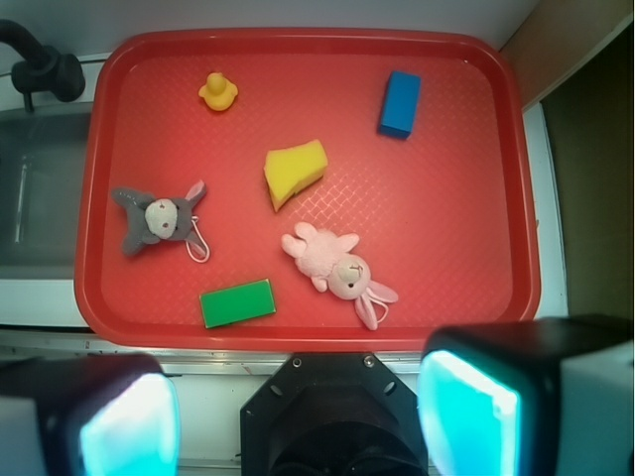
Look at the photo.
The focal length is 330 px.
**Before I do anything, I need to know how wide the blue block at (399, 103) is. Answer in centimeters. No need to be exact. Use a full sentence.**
The real-world width of the blue block at (399, 103) is close to 3 centimeters.

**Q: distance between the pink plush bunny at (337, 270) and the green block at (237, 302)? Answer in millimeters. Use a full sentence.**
From the pink plush bunny at (337, 270) to the green block at (237, 302) it is 88 millimeters.

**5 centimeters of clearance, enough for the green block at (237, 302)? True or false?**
true

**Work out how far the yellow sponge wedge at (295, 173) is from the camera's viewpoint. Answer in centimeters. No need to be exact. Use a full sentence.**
Measured from the camera, the yellow sponge wedge at (295, 173) is 27 centimeters away.

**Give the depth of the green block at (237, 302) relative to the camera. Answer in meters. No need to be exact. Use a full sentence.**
The green block at (237, 302) lies at roughly 0.27 meters from the camera.

